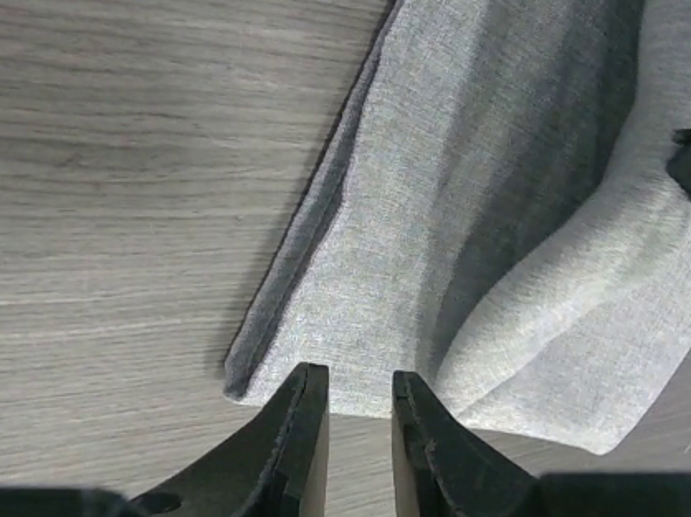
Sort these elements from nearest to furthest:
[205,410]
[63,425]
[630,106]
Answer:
[63,425]
[205,410]
[630,106]

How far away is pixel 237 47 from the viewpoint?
173mm

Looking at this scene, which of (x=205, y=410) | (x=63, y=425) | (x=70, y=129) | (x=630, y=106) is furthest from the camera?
(x=630, y=106)

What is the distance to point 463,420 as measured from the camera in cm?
26.7

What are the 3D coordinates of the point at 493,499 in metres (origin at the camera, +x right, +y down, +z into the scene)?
(0.017, 0.027, 0.071)

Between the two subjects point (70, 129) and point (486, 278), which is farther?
point (486, 278)

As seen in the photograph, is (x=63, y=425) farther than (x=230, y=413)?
No

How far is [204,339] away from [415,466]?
135 millimetres

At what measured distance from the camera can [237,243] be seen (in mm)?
199

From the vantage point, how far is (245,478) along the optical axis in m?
0.08

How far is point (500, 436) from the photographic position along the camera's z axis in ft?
1.03

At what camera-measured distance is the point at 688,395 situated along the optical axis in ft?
1.29

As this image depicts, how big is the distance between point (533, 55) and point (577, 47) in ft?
0.06

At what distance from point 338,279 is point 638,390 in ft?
0.64

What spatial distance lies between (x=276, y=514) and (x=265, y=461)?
0.02 m

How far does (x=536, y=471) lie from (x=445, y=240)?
18.3cm

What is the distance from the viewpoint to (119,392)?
0.666 feet

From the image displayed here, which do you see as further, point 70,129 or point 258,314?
point 258,314

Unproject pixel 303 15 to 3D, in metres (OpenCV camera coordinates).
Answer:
(-0.011, -0.065, 0.178)

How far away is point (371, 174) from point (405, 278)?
46mm

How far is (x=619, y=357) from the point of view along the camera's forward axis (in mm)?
310

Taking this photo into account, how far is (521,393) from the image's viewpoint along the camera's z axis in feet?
0.90

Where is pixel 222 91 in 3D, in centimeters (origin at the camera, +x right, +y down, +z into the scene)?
(-3.3, -4.4, 17.7)
